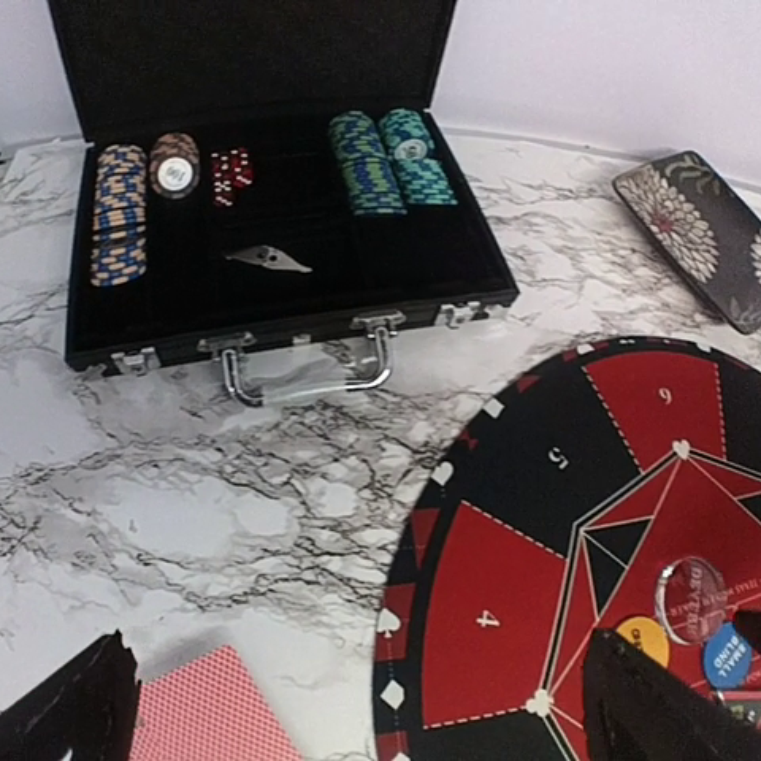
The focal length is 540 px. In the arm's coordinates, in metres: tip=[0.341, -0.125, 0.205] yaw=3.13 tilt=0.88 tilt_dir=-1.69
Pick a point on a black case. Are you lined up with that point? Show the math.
Black case: pixel (256, 75)
Where the gripper would land if lowered straight down: (316, 645)
Error right in the picture ≈ -0.057 m
Error up in the picture ≈ 0.382 m
Picture right, in the arm's axes = (cos(yaw), sin(yaw)) = (cos(3.13), sin(3.13)) = (-1.000, 0.012)
Picture up, in the arm's axes = (-sin(yaw), cos(yaw)) = (-0.012, -1.000)
Move = error right × picture right + error up × picture up = -0.057 × (-1.000, 0.012) + 0.382 × (-0.012, -1.000) = (0.052, -0.383) m
Goal = tip + move = (0.341, -0.125) + (0.052, -0.383) = (0.393, -0.508) m
Length of the move = √(0.052² + (-0.383)²) = 0.387 m
Lined up (within 0.02 m)? 0.387 ≥ 0.02, so no
